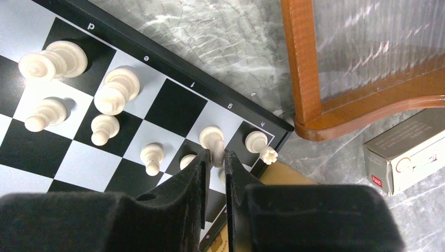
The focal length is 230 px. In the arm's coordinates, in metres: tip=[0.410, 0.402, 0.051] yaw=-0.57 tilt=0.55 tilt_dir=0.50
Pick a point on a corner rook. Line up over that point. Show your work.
Corner rook: pixel (260, 144)
Going straight down, the gripper lands at: (215, 148)
Gap right in the image ≈ 0.037 m
Gap up in the image ≈ -0.005 m
Image right, in the arm's axes = (cos(yaw), sin(yaw)) = (cos(-0.57), sin(-0.57)) = (0.842, -0.540)
Image up, in the arm's axes = (-sin(yaw), cos(yaw)) = (0.540, 0.842)
Move = gap right * image right + gap up * image up = 0.037 * (0.842, -0.540) + (-0.005) * (0.540, 0.842) = (0.028, -0.024) m
Goal = tip + move = (0.410, 0.402) + (0.028, -0.024) = (0.438, 0.378) m
Distance to move = sqrt(0.028^2 + (-0.024)^2) = 0.037 m
Already lined up (within 0.02 m)? 0.037 >= 0.02, so no
